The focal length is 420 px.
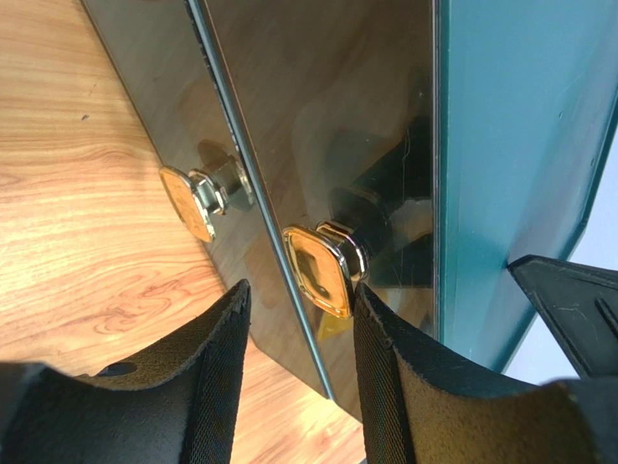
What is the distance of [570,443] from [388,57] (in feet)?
0.260

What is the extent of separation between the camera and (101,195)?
20.1 centimetres

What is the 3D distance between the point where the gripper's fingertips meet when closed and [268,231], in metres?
0.038

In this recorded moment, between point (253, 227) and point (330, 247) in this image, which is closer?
point (330, 247)

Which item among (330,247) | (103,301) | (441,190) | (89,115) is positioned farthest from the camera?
(103,301)

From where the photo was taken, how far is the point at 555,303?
0.619 feet

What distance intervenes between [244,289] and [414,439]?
80 millimetres

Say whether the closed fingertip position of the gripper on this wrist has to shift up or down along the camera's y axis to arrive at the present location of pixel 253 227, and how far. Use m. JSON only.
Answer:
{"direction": "up", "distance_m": 0.023}

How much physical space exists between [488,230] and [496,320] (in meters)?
0.084

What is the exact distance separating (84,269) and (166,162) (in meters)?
0.068

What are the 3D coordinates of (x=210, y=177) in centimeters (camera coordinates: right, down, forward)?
(-4.2, -2.3, 17.8)

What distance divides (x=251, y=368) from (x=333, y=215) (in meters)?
0.239

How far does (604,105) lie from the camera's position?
0.246m

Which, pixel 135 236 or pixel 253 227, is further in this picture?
pixel 135 236

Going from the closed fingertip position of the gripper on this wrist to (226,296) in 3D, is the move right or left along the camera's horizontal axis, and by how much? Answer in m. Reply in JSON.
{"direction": "left", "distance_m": 0.021}

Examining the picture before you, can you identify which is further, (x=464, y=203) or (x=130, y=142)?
(x=130, y=142)

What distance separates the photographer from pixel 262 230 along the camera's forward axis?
7.15 inches

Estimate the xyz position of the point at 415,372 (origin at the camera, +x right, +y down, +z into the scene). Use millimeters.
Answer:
(18, 24, 72)

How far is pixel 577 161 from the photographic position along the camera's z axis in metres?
0.239

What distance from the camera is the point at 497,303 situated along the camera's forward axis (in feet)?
0.653

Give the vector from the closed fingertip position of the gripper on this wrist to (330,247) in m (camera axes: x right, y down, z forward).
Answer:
(0.010, -0.016, -0.023)

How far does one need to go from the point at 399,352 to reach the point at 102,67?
17.7 cm

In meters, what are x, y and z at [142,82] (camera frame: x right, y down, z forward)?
(-0.070, -0.063, 0.173)

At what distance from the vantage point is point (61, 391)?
0.037m

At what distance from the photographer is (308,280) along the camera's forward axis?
0.147m

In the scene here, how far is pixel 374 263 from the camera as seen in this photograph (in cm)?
13.7

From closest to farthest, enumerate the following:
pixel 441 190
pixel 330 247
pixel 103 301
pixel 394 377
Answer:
pixel 394 377
pixel 441 190
pixel 330 247
pixel 103 301
